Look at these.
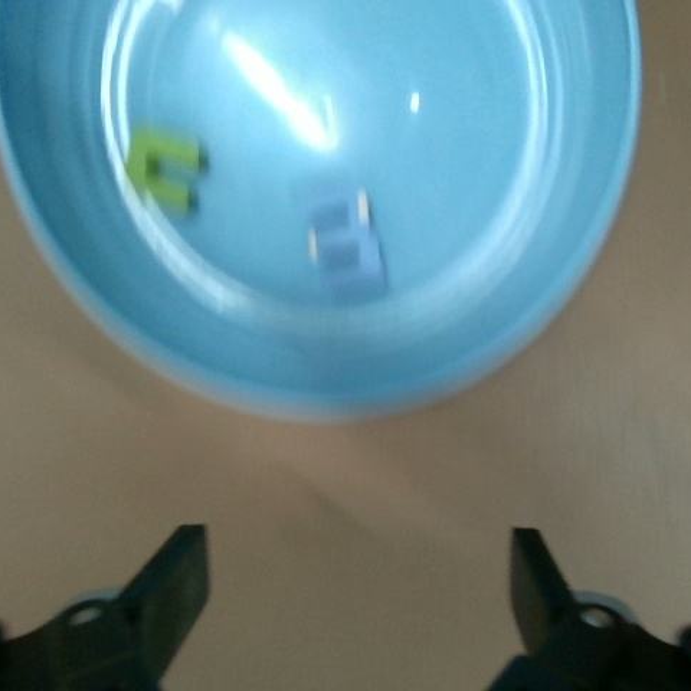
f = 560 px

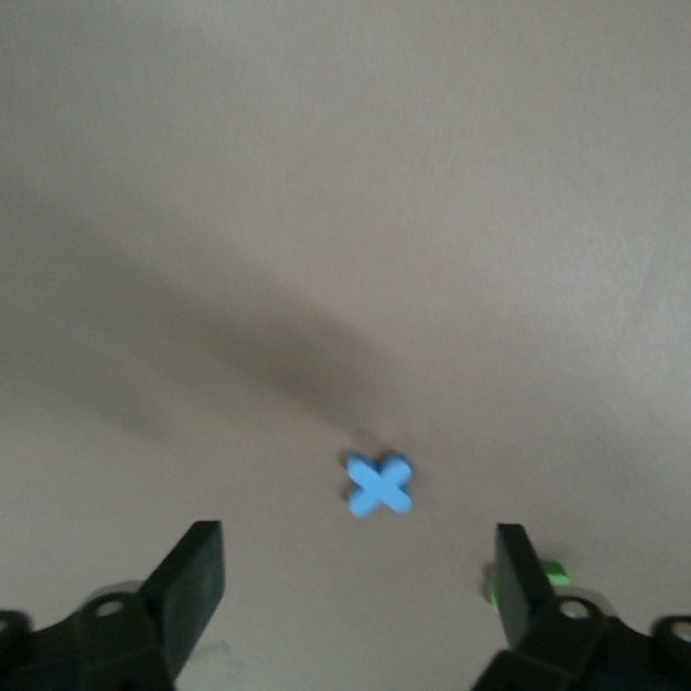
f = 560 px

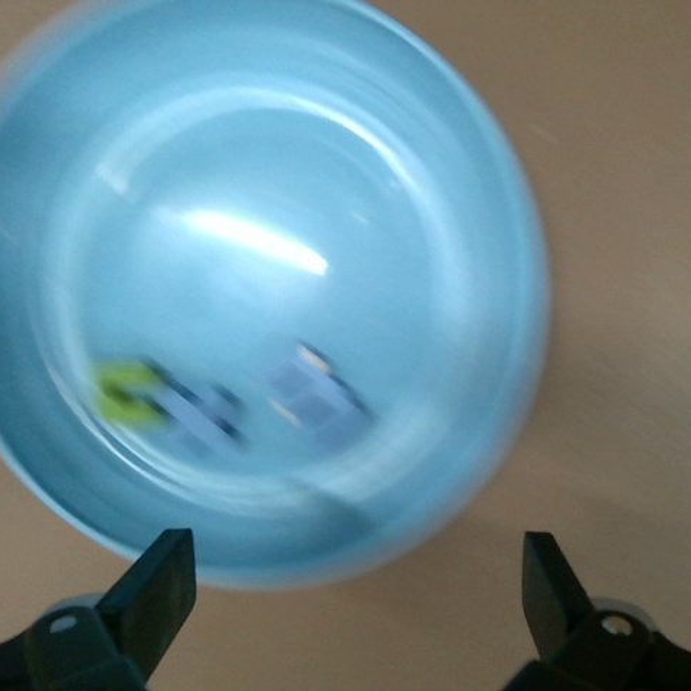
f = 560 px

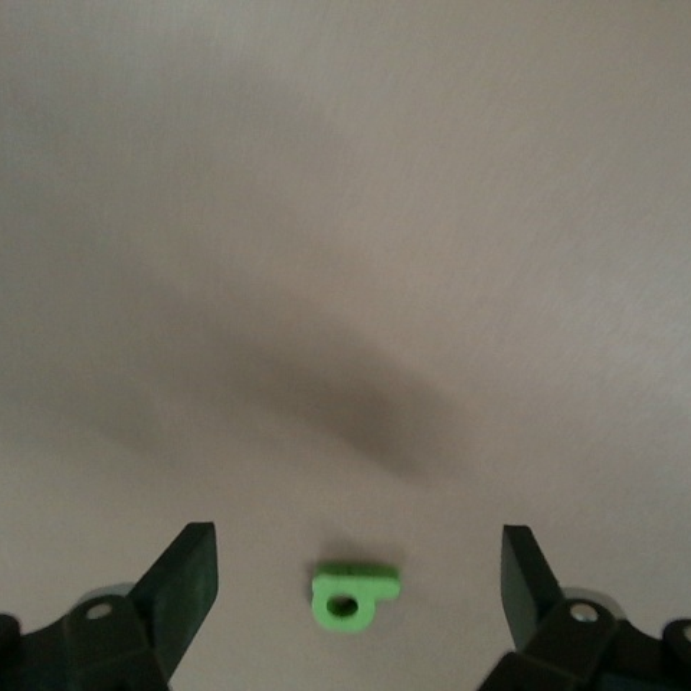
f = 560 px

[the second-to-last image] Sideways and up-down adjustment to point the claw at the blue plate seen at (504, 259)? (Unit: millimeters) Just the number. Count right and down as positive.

47, -90

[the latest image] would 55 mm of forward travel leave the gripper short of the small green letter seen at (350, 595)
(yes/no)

no

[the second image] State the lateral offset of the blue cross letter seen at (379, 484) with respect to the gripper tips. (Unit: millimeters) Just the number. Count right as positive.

5

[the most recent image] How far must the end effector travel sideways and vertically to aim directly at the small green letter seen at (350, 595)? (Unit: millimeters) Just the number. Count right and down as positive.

-6, 32

